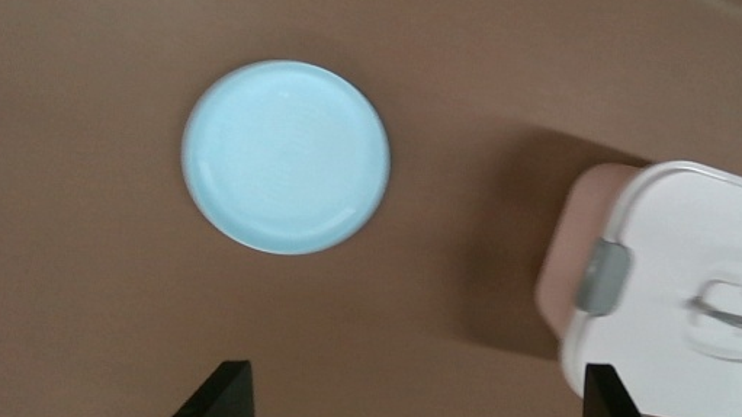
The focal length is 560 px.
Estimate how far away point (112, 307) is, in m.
0.541
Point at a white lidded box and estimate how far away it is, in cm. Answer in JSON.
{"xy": [725, 298], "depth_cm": 52.5}
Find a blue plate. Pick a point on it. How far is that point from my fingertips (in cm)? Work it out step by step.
Where the fingertips would meet: pixel (418, 394), depth ≈ 16.4 cm
Blue plate: pixel (286, 156), depth ≈ 54.9 cm
Forward = object depth − fingertip depth = 54.9 − 16.4 = 38.5 cm
Right of the fingertips ≈ -15.2 cm
Down from the fingertips ≈ -8.7 cm
Straight-line distance = √(forward² + right² + down²) = √(38.5² + (-15.2)² + (-8.7)²) = 42.3 cm
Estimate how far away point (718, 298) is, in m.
0.523
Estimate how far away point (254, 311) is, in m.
0.576
